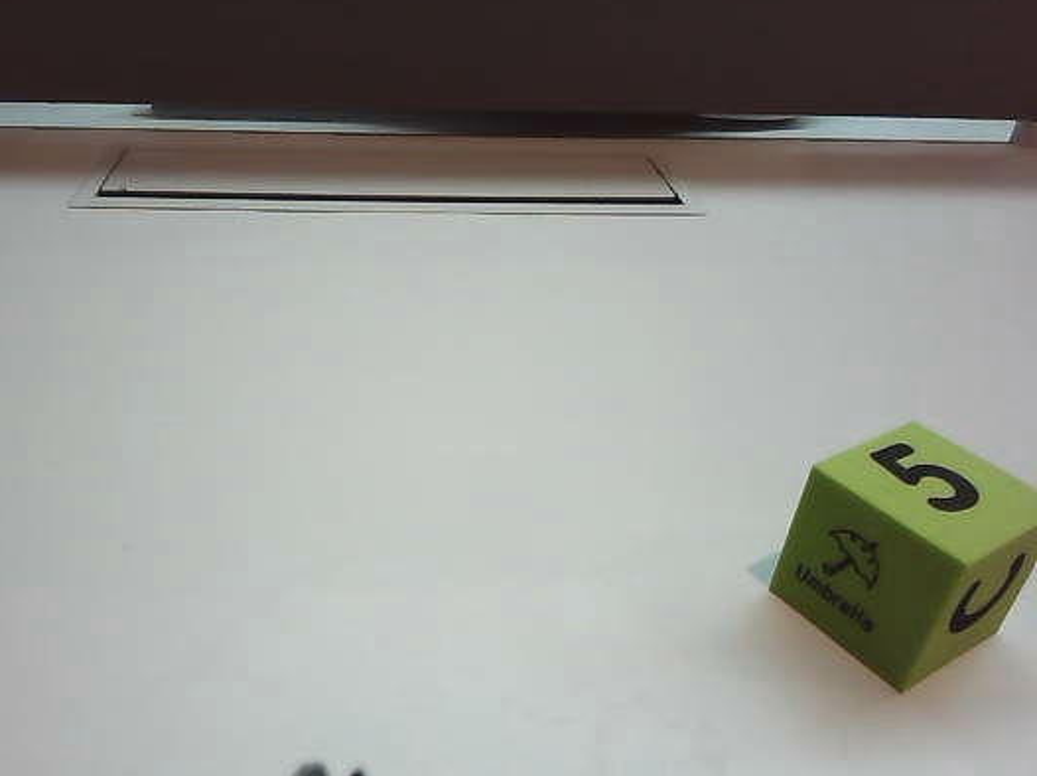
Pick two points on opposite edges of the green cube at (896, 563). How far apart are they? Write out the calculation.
Actual span: about 7.1 cm
Endpoints: (848, 649), (962, 448)
Span in the image = sqrt((962 - 848)^2 + (649 - 448)^2) = 231 px
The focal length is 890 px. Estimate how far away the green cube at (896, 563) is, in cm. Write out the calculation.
Depth = focal length * actual span / span in the image = 890 * 7.1 / 231 = 27.4 cm
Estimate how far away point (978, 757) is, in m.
0.25
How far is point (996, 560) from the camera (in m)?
0.25
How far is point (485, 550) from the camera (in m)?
0.32
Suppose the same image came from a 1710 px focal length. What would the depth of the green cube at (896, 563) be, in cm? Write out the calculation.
Depth = focal length * actual span / span in the image = 1710 * 7.1 / 231 = 52.6 cm
